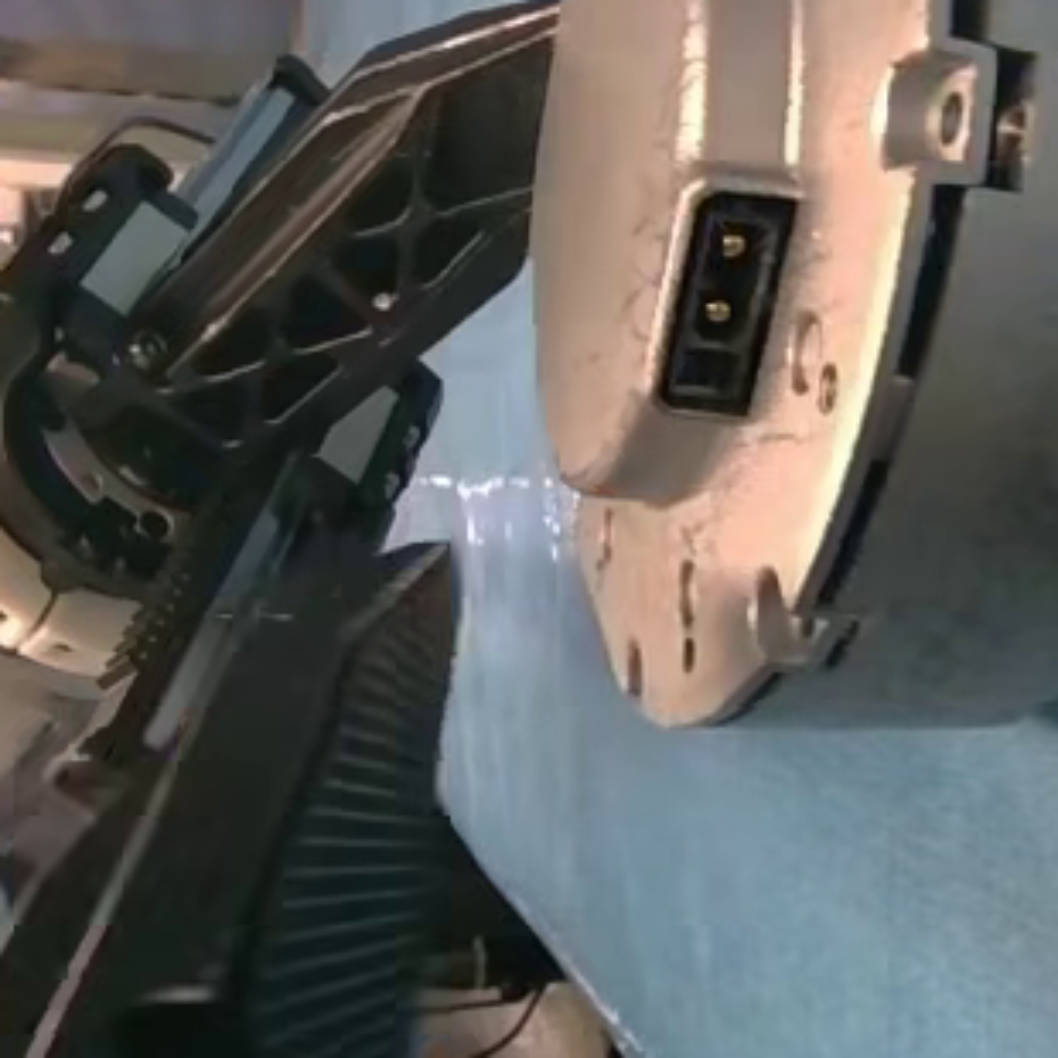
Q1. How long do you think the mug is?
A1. I don't see the mug anywhere in the frame.

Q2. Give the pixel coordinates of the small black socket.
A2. (721, 298)

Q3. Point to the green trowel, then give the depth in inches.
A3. The camera can't see the green trowel from here.

